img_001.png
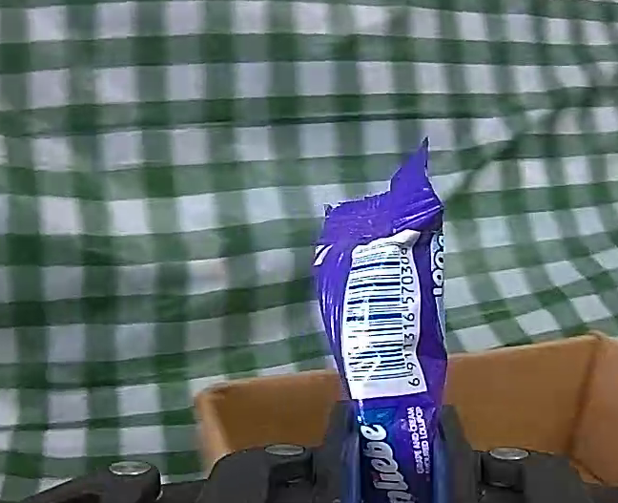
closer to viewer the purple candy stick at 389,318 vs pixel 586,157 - The purple candy stick at 389,318
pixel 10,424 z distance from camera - 54.4 cm
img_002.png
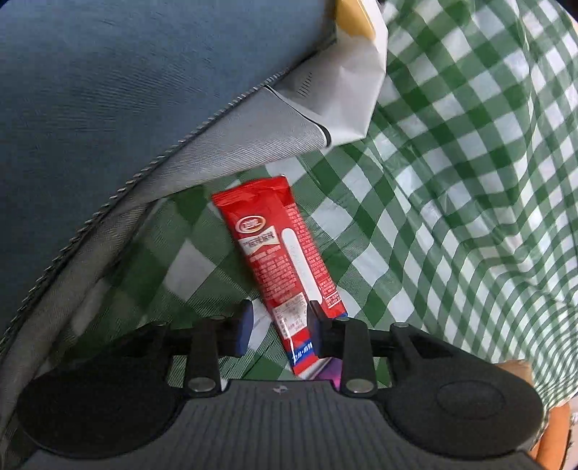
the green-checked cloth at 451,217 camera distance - 34.1 cm
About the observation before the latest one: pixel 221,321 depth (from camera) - 61.6 cm
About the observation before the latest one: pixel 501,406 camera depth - 45.3 cm
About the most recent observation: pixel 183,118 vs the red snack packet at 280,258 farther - The red snack packet at 280,258
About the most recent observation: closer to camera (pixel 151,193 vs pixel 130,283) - Pixel 130,283
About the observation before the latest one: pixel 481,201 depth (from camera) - 71.5 cm
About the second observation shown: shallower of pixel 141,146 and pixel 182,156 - Pixel 141,146
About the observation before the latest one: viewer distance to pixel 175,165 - 61.4 cm
